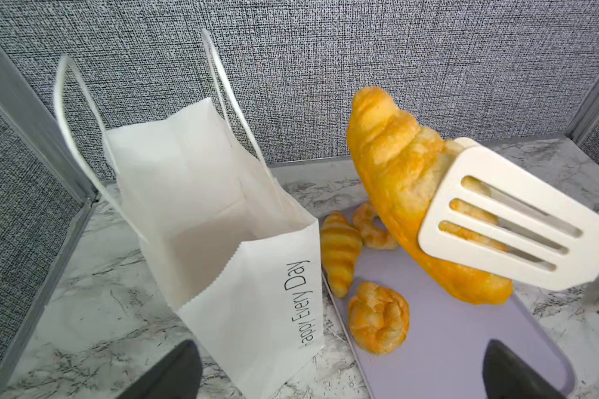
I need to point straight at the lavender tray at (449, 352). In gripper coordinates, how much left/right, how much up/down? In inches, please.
Right: 6.3 inches and down: 11.2 inches.
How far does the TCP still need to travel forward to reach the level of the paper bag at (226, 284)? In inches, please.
Roughly 3.8 inches.
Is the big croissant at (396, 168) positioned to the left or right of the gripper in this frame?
Right.
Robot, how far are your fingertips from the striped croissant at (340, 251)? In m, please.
Roughly 0.370 meters.
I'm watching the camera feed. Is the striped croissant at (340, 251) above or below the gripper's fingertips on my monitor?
Above.
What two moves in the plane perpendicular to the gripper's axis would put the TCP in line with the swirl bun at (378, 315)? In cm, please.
Right: 5.7 centimeters and down: 22.7 centimeters.
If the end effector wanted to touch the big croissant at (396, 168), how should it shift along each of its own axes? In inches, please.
Right: 1.2 inches, up: 1.2 inches and forward: 2.9 inches.
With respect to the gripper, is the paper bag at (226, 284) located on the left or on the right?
Left.
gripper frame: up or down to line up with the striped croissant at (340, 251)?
Down.
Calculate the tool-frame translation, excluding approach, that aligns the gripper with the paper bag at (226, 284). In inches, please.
Left: 3.1 inches and down: 2.4 inches.
